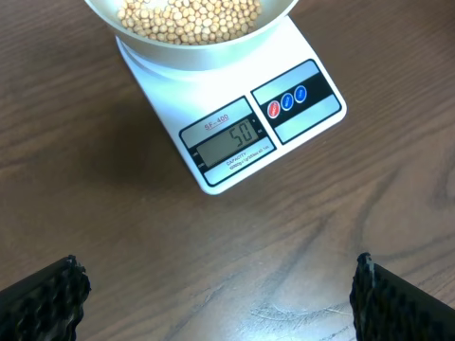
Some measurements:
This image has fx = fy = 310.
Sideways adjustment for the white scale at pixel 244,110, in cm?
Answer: 2 cm right
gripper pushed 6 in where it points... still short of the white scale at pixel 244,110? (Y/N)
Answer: Y
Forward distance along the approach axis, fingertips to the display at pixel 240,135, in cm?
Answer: 18 cm
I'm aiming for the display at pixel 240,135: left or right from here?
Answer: right
